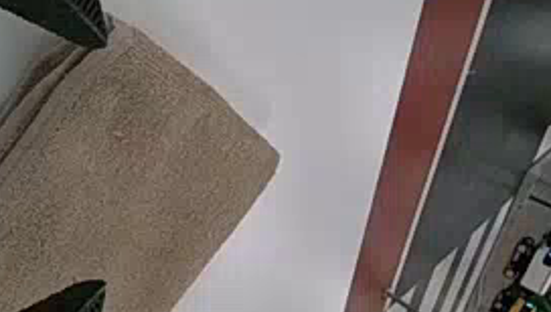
Distance from the surface at x=369, y=278 to the towel at x=128, y=144 in inches? Approximately 124.8 inches.
When you look at this photo, can you tell me which of the two, the surface at x=238, y=256 or the surface at x=369, y=278, is positioned farther away from the camera that took it? I think the surface at x=369, y=278.
Checking: how far is the surface at x=67, y=195 from the surface at x=173, y=244 in inches? It comes to 3.5 inches.
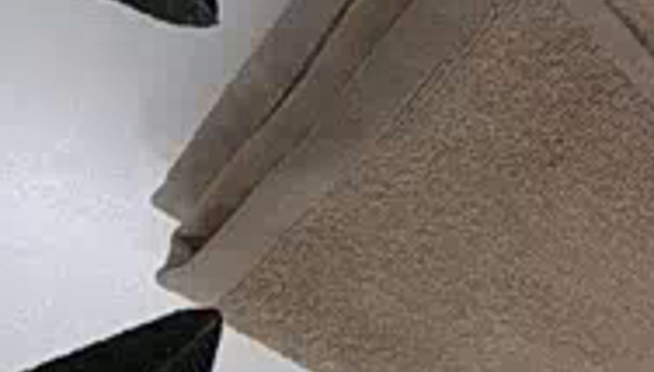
Distance from the layered towel at x=568, y=203 to the surface at x=537, y=231 in inches? Approximately 0.6 inches.
Checking: how far is the surface at x=241, y=165 from the surface at x=478, y=286 in inches? It comes to 3.5 inches.
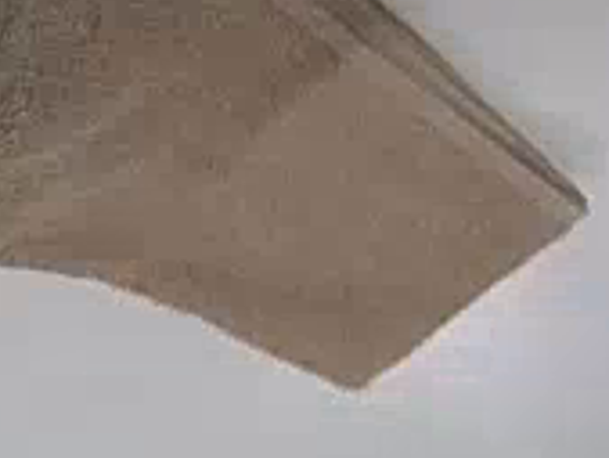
Distance from the surface at x=473, y=178 to the surface at x=581, y=384 in inches? Approximately 10.9 inches.
Checking: how far is the surface at x=484, y=319 from the surface at x=484, y=412 in inches? It comes to 4.2 inches.
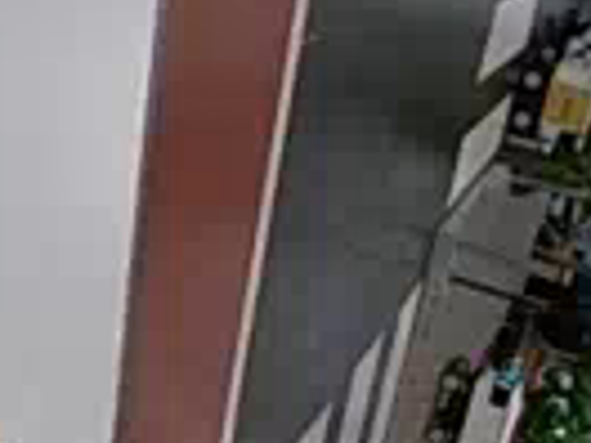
Distance from the surface at x=490, y=69 to the surface at x=145, y=369 in inches? Approximately 167.5 inches.
Checking: how far is the surface at x=405, y=181 from the surface at x=194, y=225 in inches? It comes to 92.4 inches.
